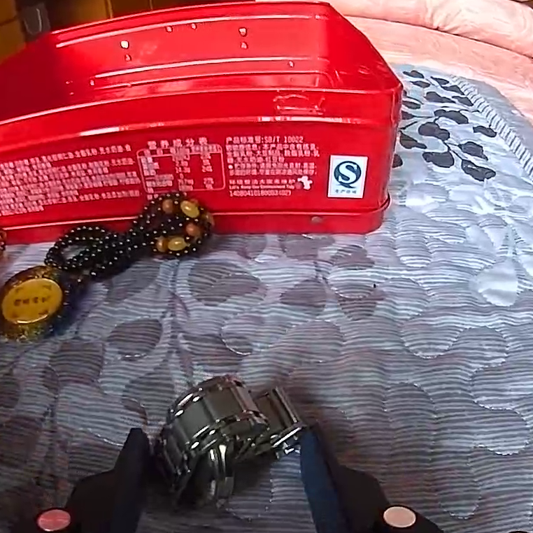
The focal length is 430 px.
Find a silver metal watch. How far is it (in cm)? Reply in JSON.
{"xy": [212, 411], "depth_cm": 10.6}
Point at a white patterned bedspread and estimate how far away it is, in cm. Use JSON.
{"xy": [436, 341], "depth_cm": 14.3}
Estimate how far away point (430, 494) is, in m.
0.110
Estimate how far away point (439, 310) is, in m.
0.152
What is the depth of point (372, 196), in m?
0.167
